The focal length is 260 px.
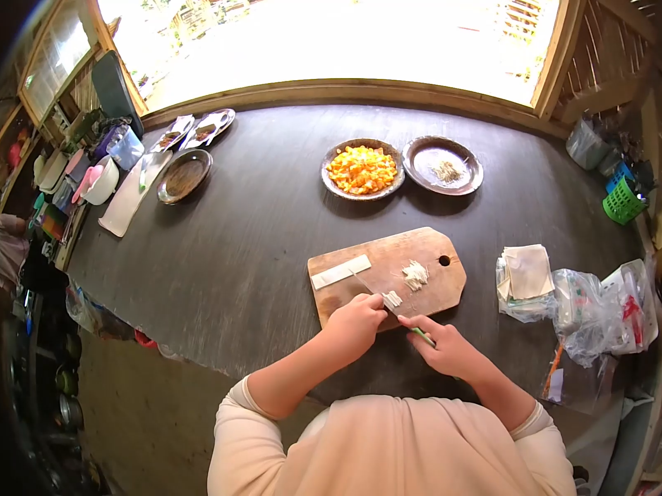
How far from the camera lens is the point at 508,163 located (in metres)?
0.530

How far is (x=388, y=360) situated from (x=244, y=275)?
315 mm

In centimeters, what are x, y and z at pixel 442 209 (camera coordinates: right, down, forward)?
(22.8, -7.9, 48.8)

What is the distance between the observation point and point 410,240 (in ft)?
1.492

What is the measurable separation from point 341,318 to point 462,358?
18.0 centimetres

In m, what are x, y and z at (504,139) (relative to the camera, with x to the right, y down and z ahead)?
(0.499, -0.322, 0.570)

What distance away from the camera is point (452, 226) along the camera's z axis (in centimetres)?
47.2

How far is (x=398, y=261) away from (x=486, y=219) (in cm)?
22.5

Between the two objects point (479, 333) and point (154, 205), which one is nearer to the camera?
point (479, 333)

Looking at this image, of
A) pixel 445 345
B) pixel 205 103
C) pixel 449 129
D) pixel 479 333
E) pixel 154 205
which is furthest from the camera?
pixel 205 103

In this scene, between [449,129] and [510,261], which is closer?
[510,261]

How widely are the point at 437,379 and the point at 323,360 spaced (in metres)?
0.200

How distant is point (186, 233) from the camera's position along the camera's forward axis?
57.8 cm

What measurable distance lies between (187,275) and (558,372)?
2.652ft

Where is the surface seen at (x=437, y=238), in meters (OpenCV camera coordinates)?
(0.198, -0.018, 0.448)

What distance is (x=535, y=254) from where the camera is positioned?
384 millimetres

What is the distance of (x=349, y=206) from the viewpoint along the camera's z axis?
1.724ft

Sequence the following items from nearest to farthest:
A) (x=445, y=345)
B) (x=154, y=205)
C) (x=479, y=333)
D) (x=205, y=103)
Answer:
(x=445, y=345) < (x=479, y=333) < (x=154, y=205) < (x=205, y=103)

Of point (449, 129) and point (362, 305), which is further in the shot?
point (449, 129)

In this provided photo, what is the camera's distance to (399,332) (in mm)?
395

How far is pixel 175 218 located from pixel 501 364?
82.8cm

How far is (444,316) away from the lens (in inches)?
15.64

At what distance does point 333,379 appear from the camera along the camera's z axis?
1.260 feet
